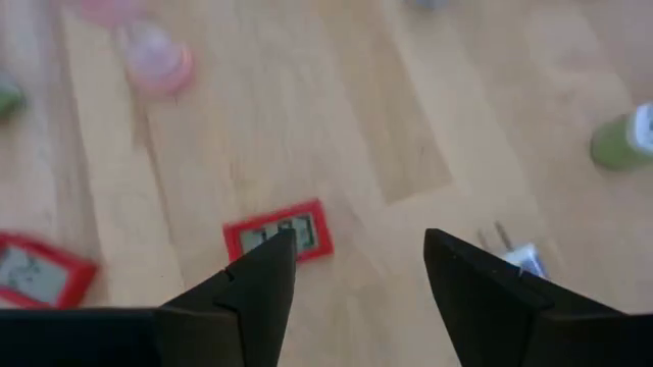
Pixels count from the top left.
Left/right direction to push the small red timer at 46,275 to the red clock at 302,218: right.
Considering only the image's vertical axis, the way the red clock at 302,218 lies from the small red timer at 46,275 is up.
